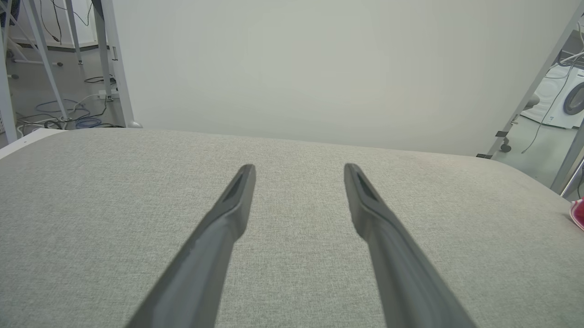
> Guess how far the spot at pixel x=335, y=209 is from the lens. Give it in inches.
Approx. 11.9 inches.
> For the spot at pixel x=480, y=284 and the spot at pixel x=271, y=148, which is farther from the camera?
The spot at pixel x=271, y=148.
> Checking: how far is the spot at pixel x=234, y=163 from my camera right now in inches?
Approx. 14.1 inches.
> the spot at pixel x=325, y=246 vs the spot at pixel x=100, y=89, which is further away
The spot at pixel x=100, y=89.
> depth of the spot at pixel x=310, y=291
Give it in inches.
Approx. 8.3 inches.
